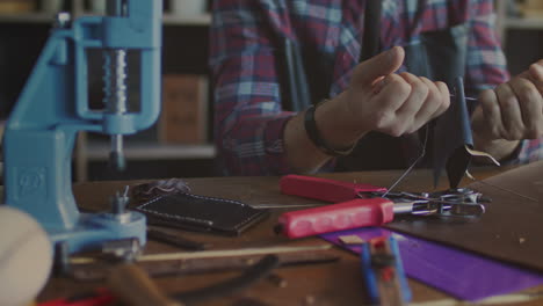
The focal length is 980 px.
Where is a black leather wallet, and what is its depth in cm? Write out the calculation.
Pixel: (201, 213)
Endpoints: (135, 208), (265, 217)
Apparent span = √((265 - 135)² + (217 - 208)²) = 130 px
Physical span ≈ 12.7 cm
Depth = focal length × physical span / apparent span = 980 × 12.7 / 130 = 95.7 cm
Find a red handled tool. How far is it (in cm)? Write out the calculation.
Pixel: (363, 205)
Endpoints: (280, 217), (482, 205)
Apparent span = √((482 - 280)² + (217 - 205)²) = 202 px
Physical span ≈ 19.8 cm
Depth = focal length × physical span / apparent span = 980 × 19.8 / 202 = 96.1 cm
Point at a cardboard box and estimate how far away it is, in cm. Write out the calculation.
Pixel: (183, 109)
Endpoints: (182, 143), (186, 74)
Apparent span = √((186 - 182)² + (143 - 74)²) = 69 px
Physical span ≈ 15.6 cm
Depth = focal length × physical span / apparent span = 980 × 15.6 / 69 = 221.6 cm
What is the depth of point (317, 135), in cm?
120.6
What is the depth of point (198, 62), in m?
2.46
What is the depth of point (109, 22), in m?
0.84
